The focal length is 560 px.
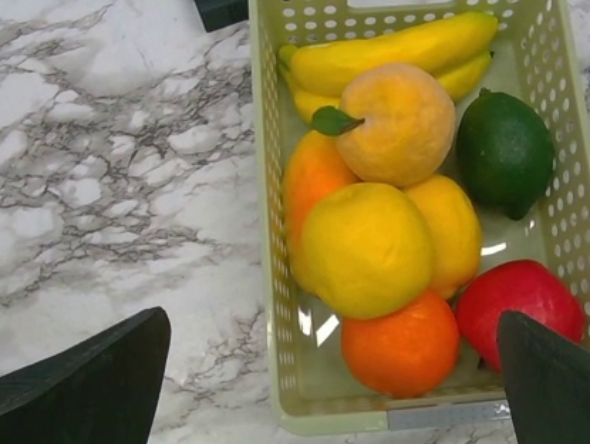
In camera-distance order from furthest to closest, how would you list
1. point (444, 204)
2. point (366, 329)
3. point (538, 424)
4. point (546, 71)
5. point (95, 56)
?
point (95, 56) → point (546, 71) → point (444, 204) → point (366, 329) → point (538, 424)

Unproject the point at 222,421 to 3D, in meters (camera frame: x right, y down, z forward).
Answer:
(-0.050, 0.140, 0.391)

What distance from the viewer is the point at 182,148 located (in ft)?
1.465

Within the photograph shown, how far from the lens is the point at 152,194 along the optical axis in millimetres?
439

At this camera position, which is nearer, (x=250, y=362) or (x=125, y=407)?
(x=125, y=407)

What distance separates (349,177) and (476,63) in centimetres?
14.0

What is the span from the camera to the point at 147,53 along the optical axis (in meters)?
0.470

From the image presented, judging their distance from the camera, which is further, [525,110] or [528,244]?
[528,244]

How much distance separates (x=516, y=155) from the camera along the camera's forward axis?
0.354m

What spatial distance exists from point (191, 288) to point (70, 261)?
0.305ft

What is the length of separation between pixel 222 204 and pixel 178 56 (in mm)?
130

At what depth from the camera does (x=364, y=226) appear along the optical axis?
0.295 metres

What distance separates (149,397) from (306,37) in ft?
1.141

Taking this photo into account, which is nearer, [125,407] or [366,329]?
[125,407]

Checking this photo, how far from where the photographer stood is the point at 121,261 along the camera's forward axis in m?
0.428

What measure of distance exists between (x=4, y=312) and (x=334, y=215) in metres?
0.271

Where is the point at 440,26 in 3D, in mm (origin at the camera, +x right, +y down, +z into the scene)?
(101, -135, 383)

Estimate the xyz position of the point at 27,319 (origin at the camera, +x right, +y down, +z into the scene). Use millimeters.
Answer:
(-193, 71, 423)

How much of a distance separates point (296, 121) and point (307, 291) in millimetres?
137

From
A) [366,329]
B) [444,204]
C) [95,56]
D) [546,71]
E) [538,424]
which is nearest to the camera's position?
[538,424]

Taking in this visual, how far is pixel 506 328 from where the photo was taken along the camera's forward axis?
0.444ft

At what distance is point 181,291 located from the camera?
41.8cm

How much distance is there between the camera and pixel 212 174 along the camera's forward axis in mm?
439
